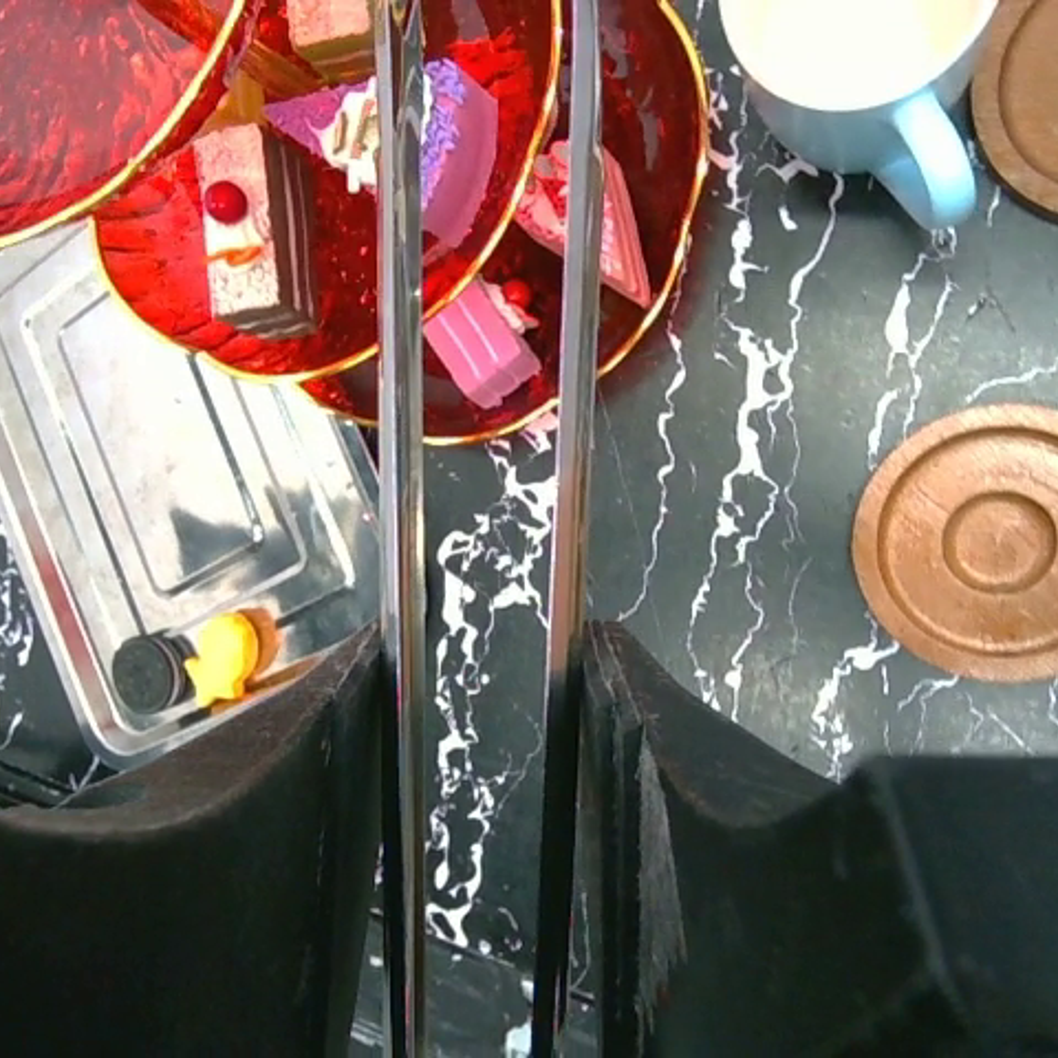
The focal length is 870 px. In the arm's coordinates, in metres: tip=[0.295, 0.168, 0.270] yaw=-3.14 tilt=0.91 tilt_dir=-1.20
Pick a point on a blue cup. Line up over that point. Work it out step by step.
Blue cup: at (854, 82)
Where the gripper would land: (740, 549)
Error right in the picture ≈ 0.050 m
Error up in the picture ≈ 0.149 m
Picture right, in the arm's axes = (cos(yaw), sin(yaw)) = (cos(-3.14), sin(-3.14)) = (-1.000, -0.002)
Picture up, in the arm's axes = (-sin(yaw), cos(yaw)) = (0.002, -1.000)
Move = error right × picture right + error up × picture up = 0.050 × (-1.000, -0.002) + 0.149 × (0.002, -1.000) = (-0.050, -0.149) m
Target = tip + move = (0.295, 0.168) + (-0.050, -0.149) = (0.245, 0.019) m
Distance to move = √((-0.050)² + (-0.149)²) = 0.157 m
Lined up already (within 0.02 m)? 0.157 ≥ 0.02, so no
